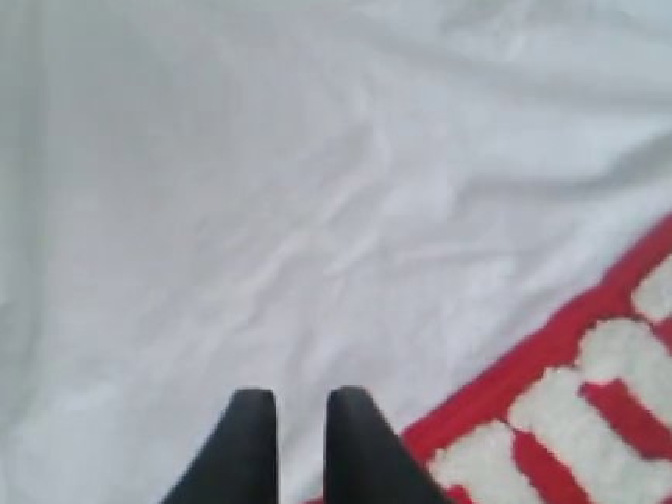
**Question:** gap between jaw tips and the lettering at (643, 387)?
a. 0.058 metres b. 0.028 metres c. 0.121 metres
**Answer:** c

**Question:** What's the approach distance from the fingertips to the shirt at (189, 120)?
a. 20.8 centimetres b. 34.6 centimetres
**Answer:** a

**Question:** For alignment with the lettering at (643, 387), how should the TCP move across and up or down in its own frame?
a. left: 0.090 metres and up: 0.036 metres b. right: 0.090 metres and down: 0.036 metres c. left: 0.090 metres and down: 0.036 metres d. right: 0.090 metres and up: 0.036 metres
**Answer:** b

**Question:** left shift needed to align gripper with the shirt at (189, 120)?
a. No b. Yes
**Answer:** b

